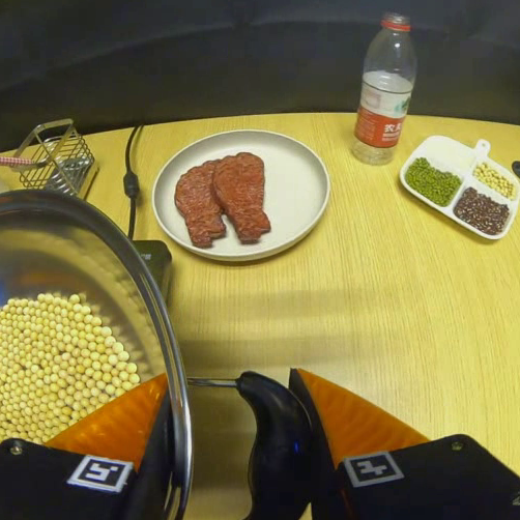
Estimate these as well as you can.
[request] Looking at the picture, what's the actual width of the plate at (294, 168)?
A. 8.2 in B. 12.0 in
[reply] A. 8.2 in
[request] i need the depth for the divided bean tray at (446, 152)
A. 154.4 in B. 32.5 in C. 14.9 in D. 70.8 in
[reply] C. 14.9 in
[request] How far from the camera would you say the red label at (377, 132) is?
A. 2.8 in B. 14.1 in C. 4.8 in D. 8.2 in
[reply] B. 14.1 in
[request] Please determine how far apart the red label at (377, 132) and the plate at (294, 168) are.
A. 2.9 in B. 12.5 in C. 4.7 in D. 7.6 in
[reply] C. 4.7 in
